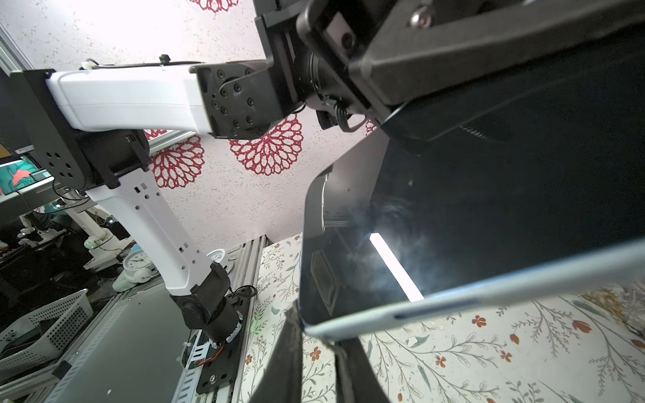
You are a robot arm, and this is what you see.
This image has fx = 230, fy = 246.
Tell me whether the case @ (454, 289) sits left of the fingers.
no
